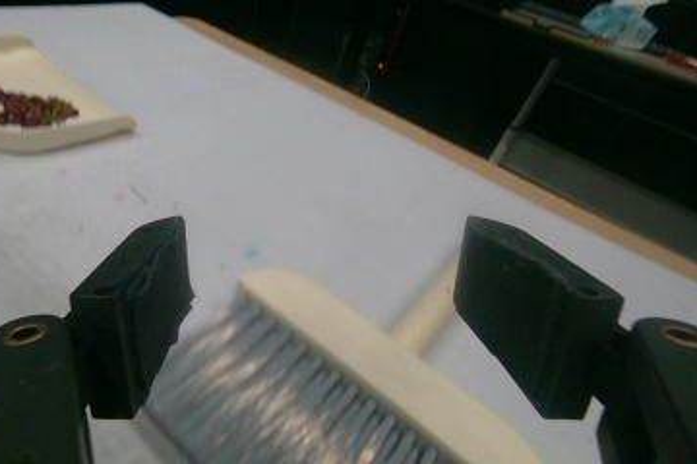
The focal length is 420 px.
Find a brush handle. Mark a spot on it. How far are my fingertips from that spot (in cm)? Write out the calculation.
Where the fingertips would meet: at (322, 264), depth: about 11.2 cm
Brush handle: at (415, 333), depth: about 22.7 cm
Forward = object depth - fingertip depth = 22.7 - 11.2 = 11.5 cm
Right of the fingertips: about 6.0 cm
Down from the fingertips: about 4.6 cm
Total distance = sqrt(forward^2 + right^2 + down^2) = sqrt(11.5^2 + 6.0^2 + 4.6^2) = 13.8 cm
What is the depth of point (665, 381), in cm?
5.5
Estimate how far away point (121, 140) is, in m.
0.324
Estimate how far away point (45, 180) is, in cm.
26.7
